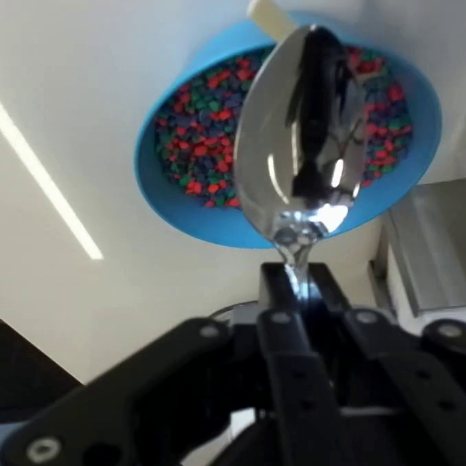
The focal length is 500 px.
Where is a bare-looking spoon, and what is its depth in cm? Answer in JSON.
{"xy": [300, 160], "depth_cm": 14.9}
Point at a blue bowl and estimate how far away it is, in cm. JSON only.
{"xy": [220, 225], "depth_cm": 35.5}
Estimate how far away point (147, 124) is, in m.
0.268
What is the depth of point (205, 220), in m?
0.351
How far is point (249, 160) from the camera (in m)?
0.156
